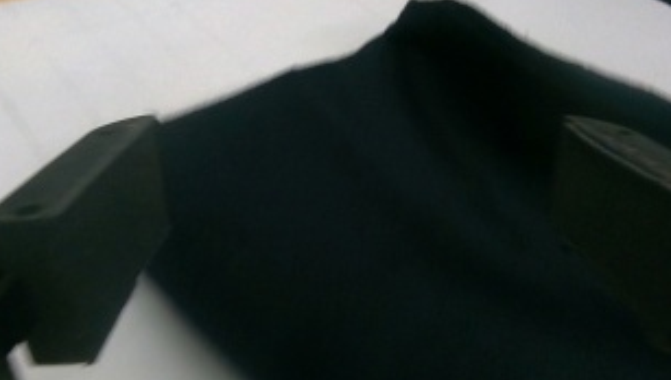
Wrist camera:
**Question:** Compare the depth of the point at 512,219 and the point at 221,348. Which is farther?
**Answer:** The point at 512,219.

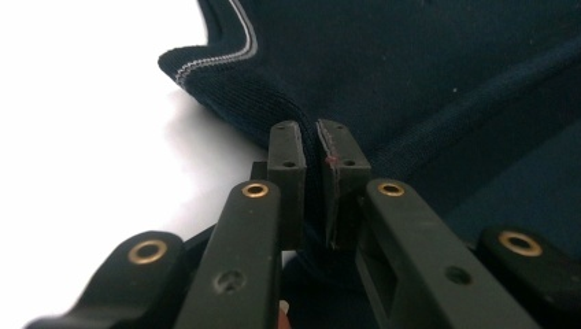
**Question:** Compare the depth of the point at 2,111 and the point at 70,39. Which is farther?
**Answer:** The point at 70,39.

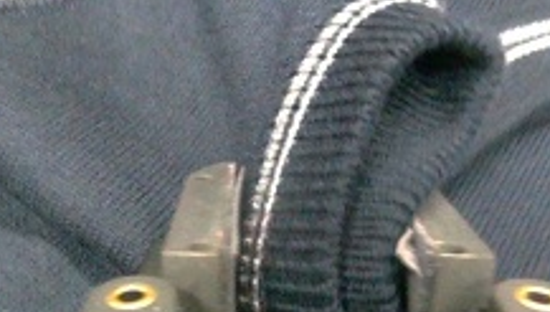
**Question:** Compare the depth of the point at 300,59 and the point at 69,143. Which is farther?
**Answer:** The point at 69,143.

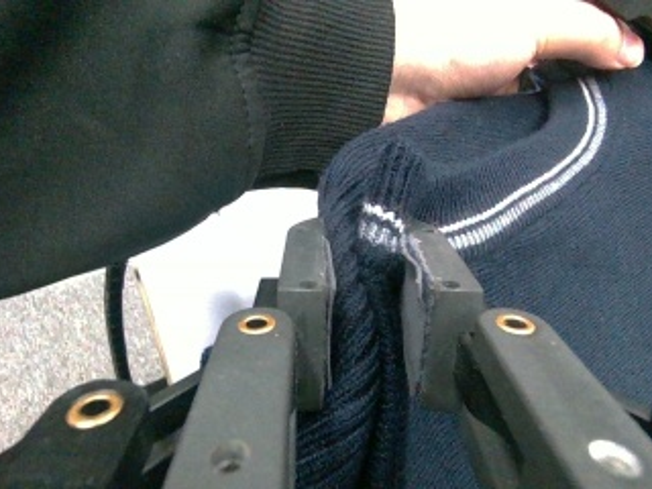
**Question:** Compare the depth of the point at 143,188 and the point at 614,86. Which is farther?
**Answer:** The point at 614,86.

